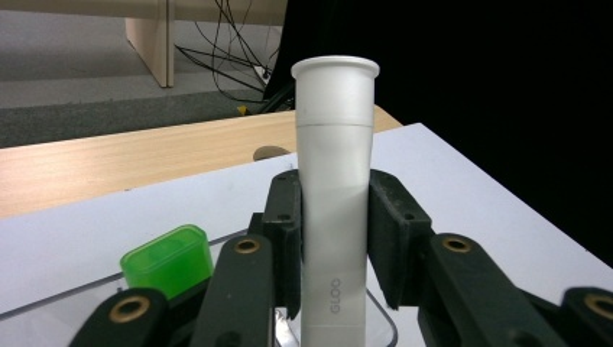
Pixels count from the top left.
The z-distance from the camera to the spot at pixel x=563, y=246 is 344mm.
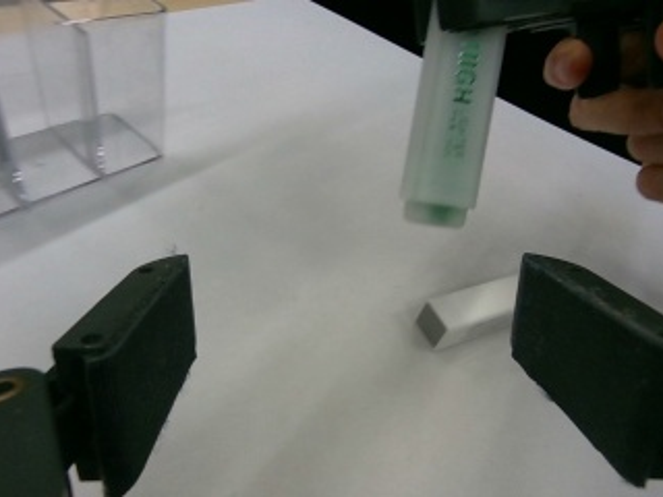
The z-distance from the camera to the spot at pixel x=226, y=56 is 393mm.
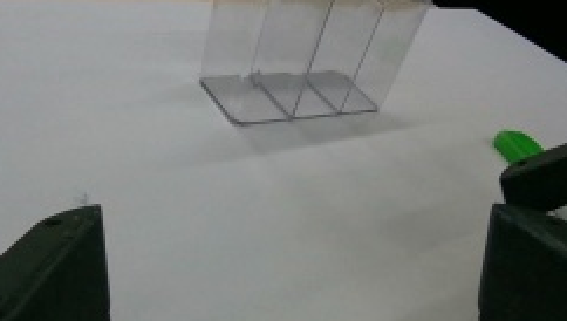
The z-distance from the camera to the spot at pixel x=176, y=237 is 229mm.
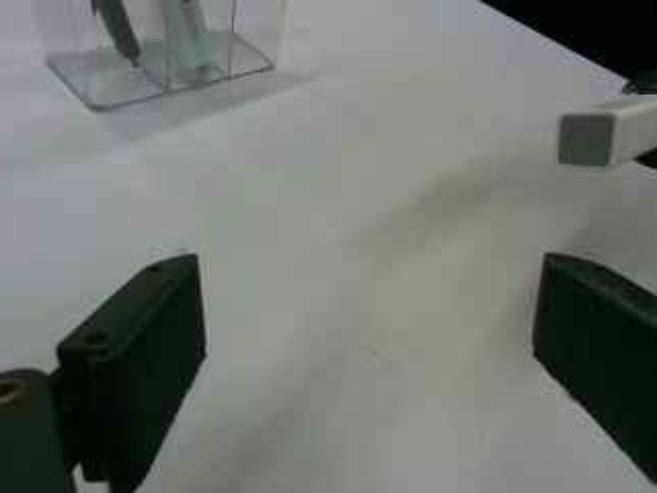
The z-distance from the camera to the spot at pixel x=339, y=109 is 289mm.
